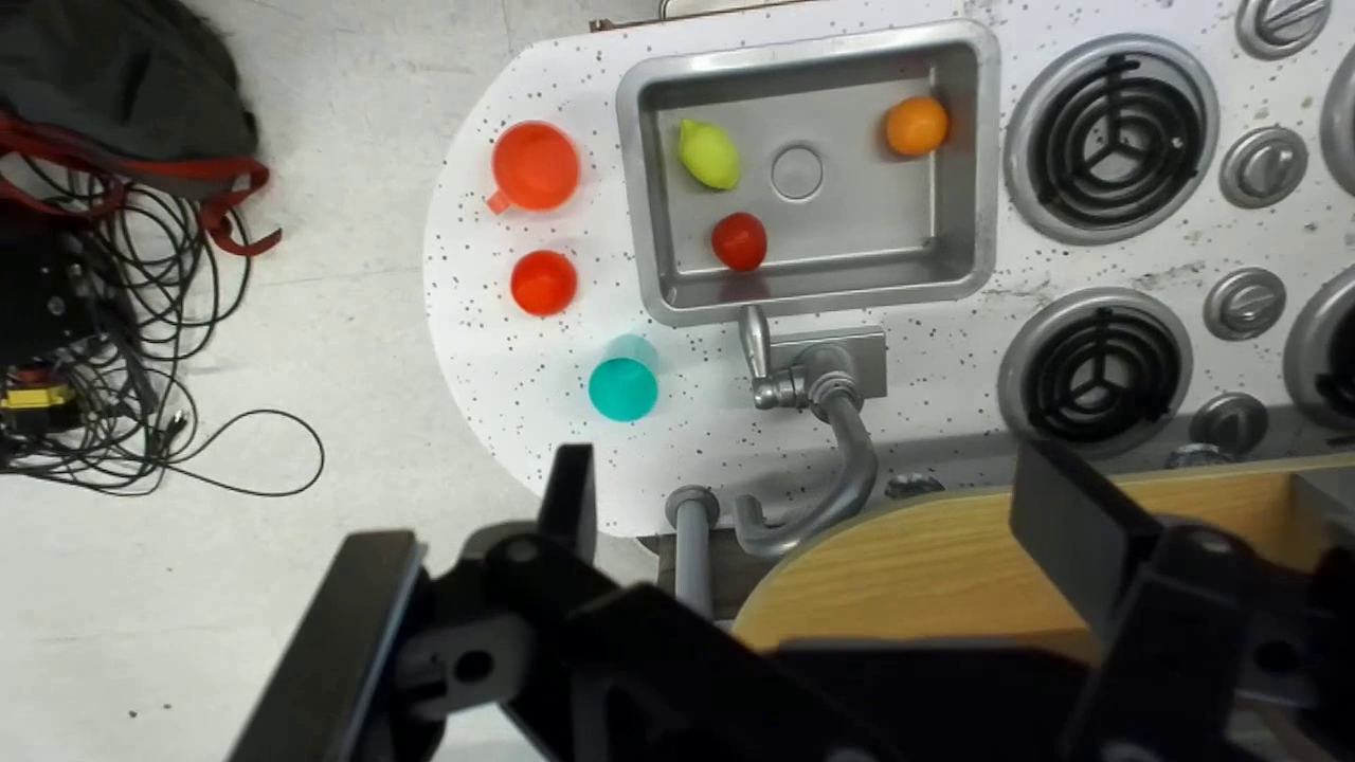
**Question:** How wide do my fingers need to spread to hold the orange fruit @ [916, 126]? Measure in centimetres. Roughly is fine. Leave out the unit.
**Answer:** 4

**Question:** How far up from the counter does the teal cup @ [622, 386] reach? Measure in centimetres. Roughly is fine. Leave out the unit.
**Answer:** 7

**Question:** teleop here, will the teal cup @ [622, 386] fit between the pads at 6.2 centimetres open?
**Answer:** Yes

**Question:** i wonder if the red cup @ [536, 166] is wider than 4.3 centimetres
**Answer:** Yes

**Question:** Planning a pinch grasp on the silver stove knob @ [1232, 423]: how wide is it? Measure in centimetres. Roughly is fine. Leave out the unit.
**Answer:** 5

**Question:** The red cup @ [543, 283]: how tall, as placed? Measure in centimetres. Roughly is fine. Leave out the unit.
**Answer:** 3

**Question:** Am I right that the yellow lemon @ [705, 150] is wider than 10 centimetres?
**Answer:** No

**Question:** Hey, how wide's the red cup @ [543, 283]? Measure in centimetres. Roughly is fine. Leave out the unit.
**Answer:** 5

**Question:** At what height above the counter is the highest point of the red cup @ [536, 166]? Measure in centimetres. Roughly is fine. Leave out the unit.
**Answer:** 5

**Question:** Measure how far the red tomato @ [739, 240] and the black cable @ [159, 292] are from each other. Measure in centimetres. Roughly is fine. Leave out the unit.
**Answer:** 100

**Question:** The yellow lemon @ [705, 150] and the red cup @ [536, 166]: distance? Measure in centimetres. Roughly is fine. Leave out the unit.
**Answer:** 13

